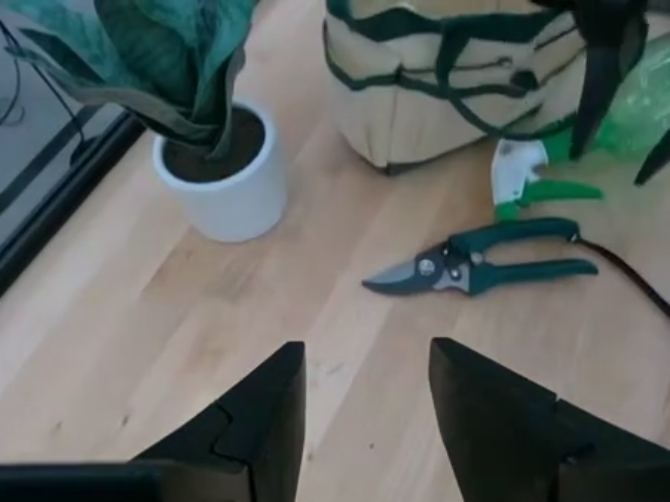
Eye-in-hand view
Q: Is the shears @ 479,266 within a radius of 0.11m around the gripper fingertips? Yes or no?
A: no
